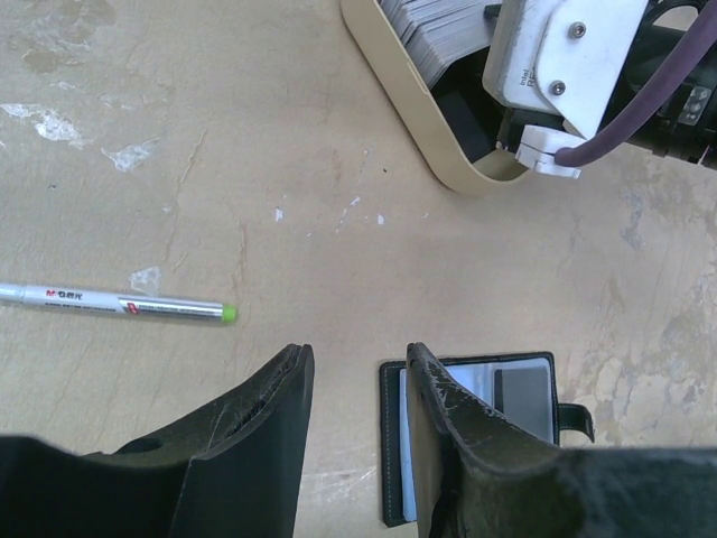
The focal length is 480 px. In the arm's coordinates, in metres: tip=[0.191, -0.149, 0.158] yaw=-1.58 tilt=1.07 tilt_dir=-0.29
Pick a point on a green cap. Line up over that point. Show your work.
Green cap: pixel (229, 313)
Where the gripper would land: (251, 354)
Offset right in the picture ≈ -0.016 m
Offset up in the picture ≈ 0.023 m
Picture right, in the arm's axes = (cos(yaw), sin(yaw)) = (cos(-1.58), sin(-1.58)) = (-0.009, -1.000)
Picture up, in the arm's axes = (-sin(yaw), cos(yaw)) = (1.000, -0.009)
Move = offset right × picture right + offset up × picture up = -0.016 × (-0.009, -1.000) + 0.023 × (1.000, -0.009) = (0.023, 0.016) m
Target = tip + move = (0.191, -0.149) + (0.023, 0.016) = (0.214, -0.133) m
Length of the move = √(0.023² + 0.016²) = 0.028 m
Lined up before the move (within 0.02 m)? 0.028 ≥ 0.02, so no
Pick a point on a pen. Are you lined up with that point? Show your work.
Pen: pixel (42, 296)
Where the gripper would land: (251, 354)
Offset right in the picture ≈ -0.104 m
Offset up in the picture ≈ 0.026 m
Picture right, in the arm's axes = (cos(yaw), sin(yaw)) = (cos(-1.58), sin(-1.58)) = (-0.009, -1.000)
Picture up, in the arm's axes = (-sin(yaw), cos(yaw)) = (1.000, -0.009)
Move = offset right × picture right + offset up × picture up = -0.104 × (-0.009, -1.000) + 0.026 × (1.000, -0.009) = (0.027, 0.104) m
Target = tip + move = (0.191, -0.149) + (0.027, 0.104) = (0.218, -0.045) m
Length of the move = √(0.027² + 0.104²) = 0.107 m
Lined up (within 0.02 m)? 0.107 ≥ 0.02, so no
